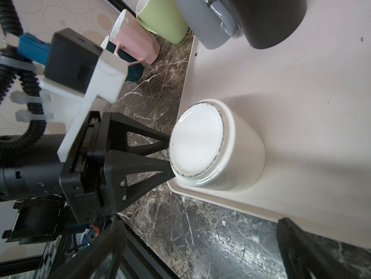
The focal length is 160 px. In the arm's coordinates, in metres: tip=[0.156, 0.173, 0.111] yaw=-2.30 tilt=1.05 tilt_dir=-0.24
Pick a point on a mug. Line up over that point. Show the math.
Mug: at (211, 144)
Spot straight below the gripper: (257, 219)
Offset right in the image ~ -0.003 m
Offset up in the image ~ 0.056 m
Image right, in the arm's axes = (cos(yaw), sin(yaw)) = (cos(-2.30), sin(-2.30)) = (-0.666, -0.746)
Image up, in the arm's axes = (-sin(yaw), cos(yaw)) = (0.746, -0.666)
Move = offset right * image right + offset up * image up = -0.003 * (-0.666, -0.746) + 0.056 * (0.746, -0.666) = (0.044, -0.035) m
Goal = tip + move = (0.156, 0.173) + (0.044, -0.035) = (0.200, 0.138) m
Distance to move = sqrt(0.044**2 + (-0.035)**2) = 0.056 m
Lined up before moving (within 0.02 m)? 0.056 >= 0.02, so no
